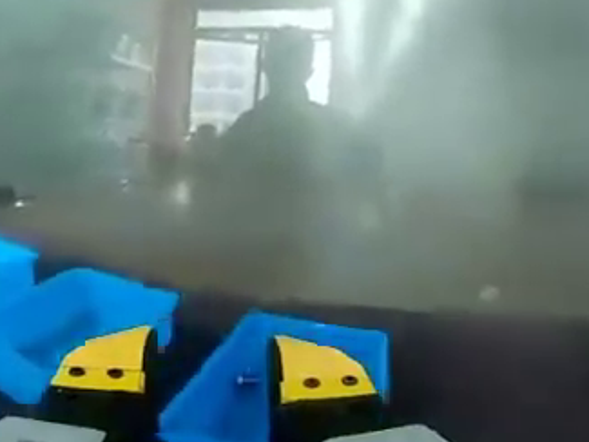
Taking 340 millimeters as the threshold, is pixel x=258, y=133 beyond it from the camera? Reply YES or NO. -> YES
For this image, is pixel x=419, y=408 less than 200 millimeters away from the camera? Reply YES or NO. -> NO
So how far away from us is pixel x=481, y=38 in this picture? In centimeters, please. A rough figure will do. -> around 39 centimeters
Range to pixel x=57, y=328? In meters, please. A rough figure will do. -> around 0.30 meters
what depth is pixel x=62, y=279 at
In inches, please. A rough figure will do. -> around 12 inches
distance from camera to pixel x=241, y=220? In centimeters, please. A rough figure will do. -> around 48 centimeters
